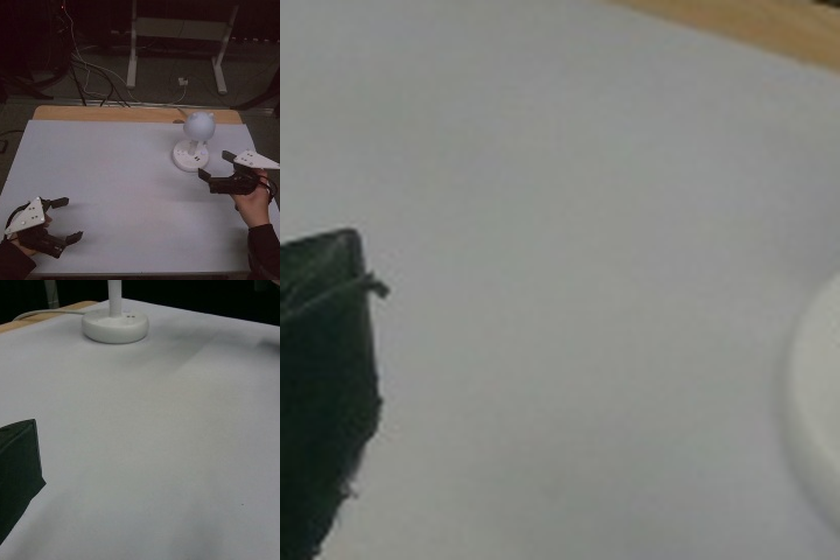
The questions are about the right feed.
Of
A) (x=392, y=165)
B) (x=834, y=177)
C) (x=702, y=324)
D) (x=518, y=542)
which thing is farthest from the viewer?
(x=392, y=165)

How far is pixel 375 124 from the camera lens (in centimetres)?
42.9

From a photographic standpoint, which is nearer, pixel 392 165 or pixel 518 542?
pixel 518 542

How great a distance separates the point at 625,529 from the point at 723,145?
188 mm

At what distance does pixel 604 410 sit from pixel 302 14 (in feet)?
1.154

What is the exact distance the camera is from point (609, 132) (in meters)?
0.397

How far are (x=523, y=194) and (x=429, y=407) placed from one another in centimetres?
11.0

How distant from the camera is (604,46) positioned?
45.7 centimetres

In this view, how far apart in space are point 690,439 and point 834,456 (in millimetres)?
56

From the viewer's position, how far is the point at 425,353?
12.28 inches

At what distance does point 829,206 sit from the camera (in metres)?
0.336

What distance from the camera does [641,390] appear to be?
284 mm

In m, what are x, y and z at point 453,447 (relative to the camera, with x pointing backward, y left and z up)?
(-0.281, 0.030, -0.050)

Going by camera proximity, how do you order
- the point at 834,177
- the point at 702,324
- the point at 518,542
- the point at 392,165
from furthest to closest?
1. the point at 392,165
2. the point at 834,177
3. the point at 702,324
4. the point at 518,542

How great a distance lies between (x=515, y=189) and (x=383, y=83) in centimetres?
12.2

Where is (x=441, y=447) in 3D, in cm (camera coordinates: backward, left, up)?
(-28.1, 3.4, -5.0)

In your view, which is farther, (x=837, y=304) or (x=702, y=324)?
(x=702, y=324)

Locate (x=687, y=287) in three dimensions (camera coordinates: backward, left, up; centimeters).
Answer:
(-31.5, -4.6, -0.3)

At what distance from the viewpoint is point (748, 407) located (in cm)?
27.2

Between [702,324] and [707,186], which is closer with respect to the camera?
[702,324]

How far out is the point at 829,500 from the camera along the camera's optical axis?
0.226 m

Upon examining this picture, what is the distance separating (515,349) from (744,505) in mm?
97

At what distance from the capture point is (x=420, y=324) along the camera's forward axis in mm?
322
